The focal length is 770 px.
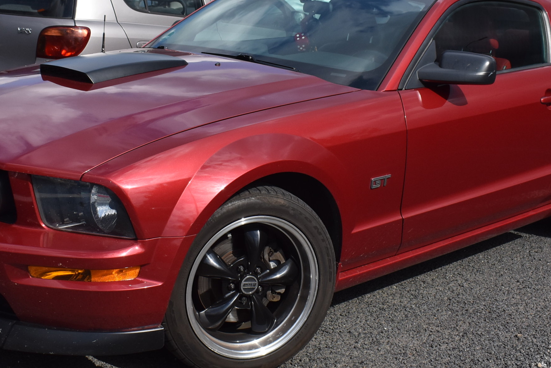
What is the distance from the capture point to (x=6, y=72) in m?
3.58

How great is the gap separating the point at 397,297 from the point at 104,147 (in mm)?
1829

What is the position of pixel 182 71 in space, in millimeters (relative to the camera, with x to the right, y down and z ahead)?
(-406, -491, 3339)

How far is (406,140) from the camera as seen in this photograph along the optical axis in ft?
10.7

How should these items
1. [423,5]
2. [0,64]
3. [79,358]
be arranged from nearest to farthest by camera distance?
[79,358]
[423,5]
[0,64]

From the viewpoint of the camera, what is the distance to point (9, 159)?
253 cm

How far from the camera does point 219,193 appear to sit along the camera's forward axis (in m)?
2.61

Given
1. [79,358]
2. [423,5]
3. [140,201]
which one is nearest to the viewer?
[140,201]

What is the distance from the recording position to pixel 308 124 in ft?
9.68

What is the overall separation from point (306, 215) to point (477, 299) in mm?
1323

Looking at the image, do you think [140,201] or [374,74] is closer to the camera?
[140,201]

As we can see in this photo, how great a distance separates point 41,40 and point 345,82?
116 inches

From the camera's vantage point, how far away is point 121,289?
8.18 ft

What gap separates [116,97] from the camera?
296 centimetres

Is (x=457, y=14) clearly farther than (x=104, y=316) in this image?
Yes

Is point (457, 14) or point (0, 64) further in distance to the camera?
point (0, 64)

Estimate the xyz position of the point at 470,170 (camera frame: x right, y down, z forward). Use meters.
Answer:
(0.90, -0.07, 3.64)

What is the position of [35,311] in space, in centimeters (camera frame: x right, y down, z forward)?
(-79, 42, 252)

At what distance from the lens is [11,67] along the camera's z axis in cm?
567

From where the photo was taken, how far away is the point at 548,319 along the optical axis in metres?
3.66

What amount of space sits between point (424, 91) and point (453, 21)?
1.68 feet

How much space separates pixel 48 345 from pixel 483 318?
201cm

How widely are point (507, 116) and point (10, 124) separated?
7.61 feet
